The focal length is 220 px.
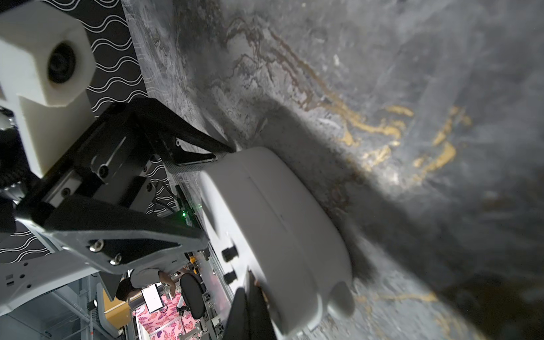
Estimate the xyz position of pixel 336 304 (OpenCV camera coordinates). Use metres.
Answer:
(0.024, 0.049, 0.089)

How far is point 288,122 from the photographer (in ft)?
0.346

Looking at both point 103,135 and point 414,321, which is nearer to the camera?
point 414,321

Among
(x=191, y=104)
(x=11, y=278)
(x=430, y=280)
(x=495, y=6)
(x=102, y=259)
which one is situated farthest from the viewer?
(x=11, y=278)

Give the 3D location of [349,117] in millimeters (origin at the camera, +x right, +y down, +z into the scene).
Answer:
(25, -16, 78)

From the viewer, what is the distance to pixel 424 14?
5.4cm

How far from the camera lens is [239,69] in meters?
0.127

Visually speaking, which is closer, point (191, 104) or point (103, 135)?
point (103, 135)

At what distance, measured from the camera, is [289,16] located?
3.33 inches

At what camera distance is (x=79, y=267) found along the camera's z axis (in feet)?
1.187

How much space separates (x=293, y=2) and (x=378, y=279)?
10.2cm

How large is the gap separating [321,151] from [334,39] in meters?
0.038

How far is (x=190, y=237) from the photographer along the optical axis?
13.2 centimetres

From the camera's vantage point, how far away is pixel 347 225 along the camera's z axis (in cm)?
9.5

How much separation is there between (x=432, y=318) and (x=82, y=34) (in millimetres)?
182

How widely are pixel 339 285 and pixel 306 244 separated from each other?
20mm

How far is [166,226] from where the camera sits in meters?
0.127

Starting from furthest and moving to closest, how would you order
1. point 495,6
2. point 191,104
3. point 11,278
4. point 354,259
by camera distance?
point 11,278 → point 191,104 → point 354,259 → point 495,6

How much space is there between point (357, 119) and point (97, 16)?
0.660 metres

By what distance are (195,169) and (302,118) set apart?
0.392 feet

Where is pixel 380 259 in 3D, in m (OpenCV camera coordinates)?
(0.040, 0.031, 0.087)

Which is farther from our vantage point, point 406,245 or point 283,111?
point 283,111

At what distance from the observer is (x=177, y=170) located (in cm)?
18.8
